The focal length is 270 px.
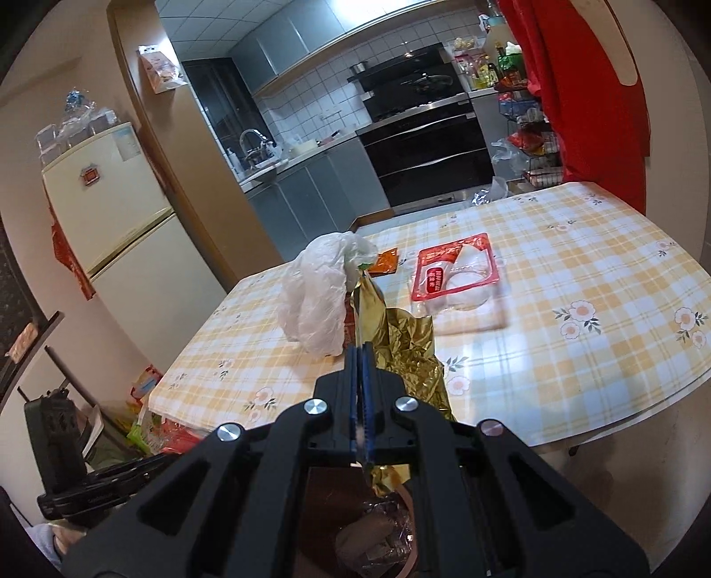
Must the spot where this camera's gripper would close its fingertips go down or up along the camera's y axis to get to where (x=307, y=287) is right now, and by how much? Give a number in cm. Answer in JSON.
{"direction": "up", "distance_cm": 3.2}

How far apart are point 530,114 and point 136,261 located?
1834 millimetres

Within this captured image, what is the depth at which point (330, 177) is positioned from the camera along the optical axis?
2.082 meters

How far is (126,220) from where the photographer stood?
2.436 ft

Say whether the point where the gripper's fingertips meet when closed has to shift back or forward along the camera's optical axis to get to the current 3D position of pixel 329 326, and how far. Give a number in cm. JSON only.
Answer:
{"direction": "forward", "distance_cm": 22.2}

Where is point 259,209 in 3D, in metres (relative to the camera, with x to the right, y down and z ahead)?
(-0.534, -0.416, 1.410)

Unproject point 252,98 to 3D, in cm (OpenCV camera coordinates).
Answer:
(-110.1, -197.4, 225.9)

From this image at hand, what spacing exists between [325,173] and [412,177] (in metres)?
0.680

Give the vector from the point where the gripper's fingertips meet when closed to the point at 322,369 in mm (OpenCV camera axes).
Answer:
(-51, 91, 266)

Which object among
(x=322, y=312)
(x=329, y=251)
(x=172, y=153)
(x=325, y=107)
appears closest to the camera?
(x=322, y=312)

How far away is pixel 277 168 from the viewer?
59.94 inches

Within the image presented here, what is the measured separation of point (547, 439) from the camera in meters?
0.176

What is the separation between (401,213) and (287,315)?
1.974m

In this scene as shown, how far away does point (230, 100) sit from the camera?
82.28 inches

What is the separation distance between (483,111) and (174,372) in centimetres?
214.6

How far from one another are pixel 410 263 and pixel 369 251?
148 mm

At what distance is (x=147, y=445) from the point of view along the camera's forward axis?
0.829 meters

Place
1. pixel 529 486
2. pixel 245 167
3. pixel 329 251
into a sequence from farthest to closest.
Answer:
1. pixel 245 167
2. pixel 329 251
3. pixel 529 486

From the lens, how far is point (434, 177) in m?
1.944

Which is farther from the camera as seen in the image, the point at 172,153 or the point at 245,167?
the point at 245,167

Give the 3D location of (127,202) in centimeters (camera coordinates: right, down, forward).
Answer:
(-88.4, -31.7, 74.4)

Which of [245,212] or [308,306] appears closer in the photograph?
[308,306]

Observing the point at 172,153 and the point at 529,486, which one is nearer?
the point at 529,486

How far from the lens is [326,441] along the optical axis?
0.069 m

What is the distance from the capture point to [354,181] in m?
2.166

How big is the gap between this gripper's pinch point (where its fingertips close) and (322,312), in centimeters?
23.6
